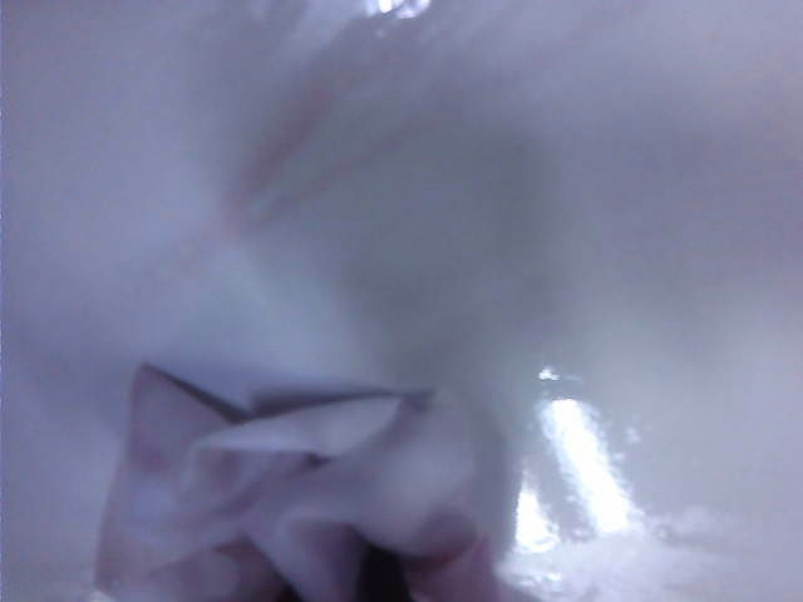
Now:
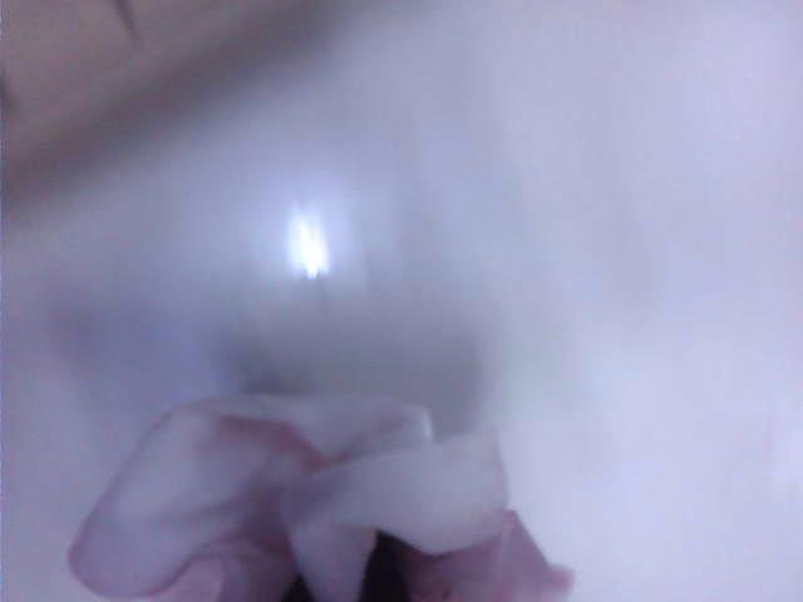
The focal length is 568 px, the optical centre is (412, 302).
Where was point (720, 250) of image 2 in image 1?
out of view
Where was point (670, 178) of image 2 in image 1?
out of view
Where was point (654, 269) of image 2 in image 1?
out of view
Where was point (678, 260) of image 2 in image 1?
out of view
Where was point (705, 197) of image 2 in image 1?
out of view
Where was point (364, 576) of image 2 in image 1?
on the gripper
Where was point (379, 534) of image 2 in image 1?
on the gripper
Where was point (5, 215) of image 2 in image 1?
out of view
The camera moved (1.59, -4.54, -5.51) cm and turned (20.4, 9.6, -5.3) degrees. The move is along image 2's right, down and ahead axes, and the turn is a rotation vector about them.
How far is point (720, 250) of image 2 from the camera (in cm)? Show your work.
In image 1: out of view, so can't triangulate
Estimated depth ≈ 12.6 cm
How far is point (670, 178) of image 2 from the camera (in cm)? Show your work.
In image 1: out of view, so can't triangulate
Estimated depth ≈ 12.4 cm
